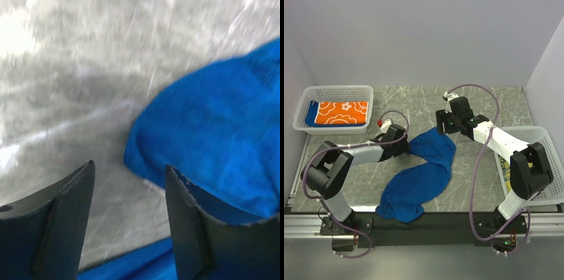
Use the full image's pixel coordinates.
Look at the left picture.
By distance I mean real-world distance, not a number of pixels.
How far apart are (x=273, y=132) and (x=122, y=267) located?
16.9cm

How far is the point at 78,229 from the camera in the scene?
115 mm

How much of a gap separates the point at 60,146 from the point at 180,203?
84 millimetres

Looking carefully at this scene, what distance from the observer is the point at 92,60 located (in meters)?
0.136

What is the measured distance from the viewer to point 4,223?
2.06 inches

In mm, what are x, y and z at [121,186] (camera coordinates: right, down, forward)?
(-14, 34, 167)

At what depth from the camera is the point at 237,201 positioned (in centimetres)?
21.3

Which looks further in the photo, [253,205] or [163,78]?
[253,205]

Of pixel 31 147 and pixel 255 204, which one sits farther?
pixel 255 204

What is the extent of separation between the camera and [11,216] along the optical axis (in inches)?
2.38

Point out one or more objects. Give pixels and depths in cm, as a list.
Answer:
- towel [244,128]: 19.0 cm

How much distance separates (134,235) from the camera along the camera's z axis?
184 millimetres

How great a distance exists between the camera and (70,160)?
0.483ft

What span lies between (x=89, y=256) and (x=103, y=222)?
30mm

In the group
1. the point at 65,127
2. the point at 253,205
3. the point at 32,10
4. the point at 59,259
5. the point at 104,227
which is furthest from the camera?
the point at 253,205

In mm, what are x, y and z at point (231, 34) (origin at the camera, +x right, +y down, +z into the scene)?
(68, -79, 170)

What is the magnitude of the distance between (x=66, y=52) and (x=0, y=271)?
0.111 m

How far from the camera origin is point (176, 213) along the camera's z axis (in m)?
0.108
